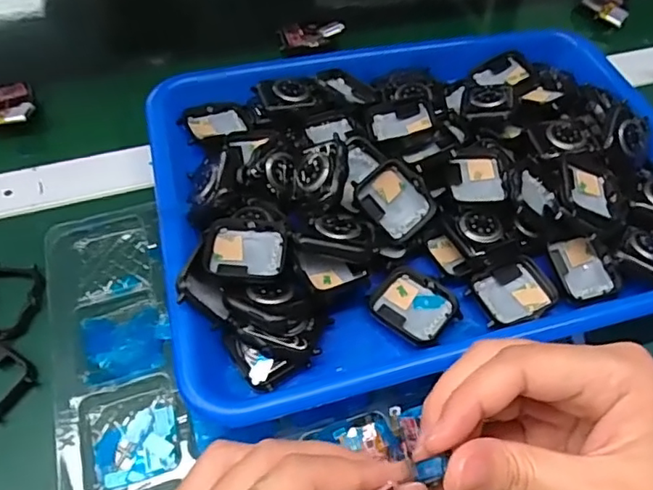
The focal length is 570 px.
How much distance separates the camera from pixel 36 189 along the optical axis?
389 millimetres

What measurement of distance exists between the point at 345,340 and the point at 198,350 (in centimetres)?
7.5

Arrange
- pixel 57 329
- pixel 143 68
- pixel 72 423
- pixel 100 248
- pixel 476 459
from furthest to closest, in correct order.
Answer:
pixel 143 68
pixel 100 248
pixel 57 329
pixel 72 423
pixel 476 459

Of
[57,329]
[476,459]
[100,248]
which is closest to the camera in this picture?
[476,459]

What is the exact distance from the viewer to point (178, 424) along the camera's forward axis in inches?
11.52

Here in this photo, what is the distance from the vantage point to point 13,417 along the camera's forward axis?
299 millimetres

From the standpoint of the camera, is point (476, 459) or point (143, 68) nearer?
point (476, 459)

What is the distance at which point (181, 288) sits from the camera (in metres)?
0.28

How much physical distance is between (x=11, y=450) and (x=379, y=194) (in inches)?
9.10

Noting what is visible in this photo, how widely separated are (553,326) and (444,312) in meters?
0.06

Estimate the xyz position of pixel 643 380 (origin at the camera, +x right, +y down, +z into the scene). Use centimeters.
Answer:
(10.7, 4.5, 18.7)

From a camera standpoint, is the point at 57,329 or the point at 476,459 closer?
the point at 476,459

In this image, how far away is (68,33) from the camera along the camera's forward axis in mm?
1102

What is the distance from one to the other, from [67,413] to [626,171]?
1.120 feet

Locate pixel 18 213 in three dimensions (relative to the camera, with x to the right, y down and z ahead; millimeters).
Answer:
(-199, -20, 383)

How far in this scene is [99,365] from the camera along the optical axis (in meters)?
0.31

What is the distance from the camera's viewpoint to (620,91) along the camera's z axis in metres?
0.39

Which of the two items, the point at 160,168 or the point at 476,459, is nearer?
the point at 476,459

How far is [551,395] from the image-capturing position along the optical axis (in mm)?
191

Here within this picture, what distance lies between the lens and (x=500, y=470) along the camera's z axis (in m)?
0.18

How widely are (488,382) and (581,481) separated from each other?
0.137 ft

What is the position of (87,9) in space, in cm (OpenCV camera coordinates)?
(-44.2, -43.7, 109.6)

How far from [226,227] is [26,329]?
128 mm
